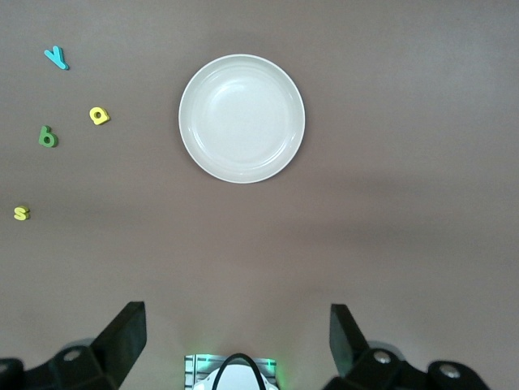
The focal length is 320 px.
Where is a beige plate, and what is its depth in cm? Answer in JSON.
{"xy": [242, 119], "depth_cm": 51.2}
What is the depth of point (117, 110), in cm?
50.9
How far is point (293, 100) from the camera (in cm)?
49.2
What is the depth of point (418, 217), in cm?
57.1
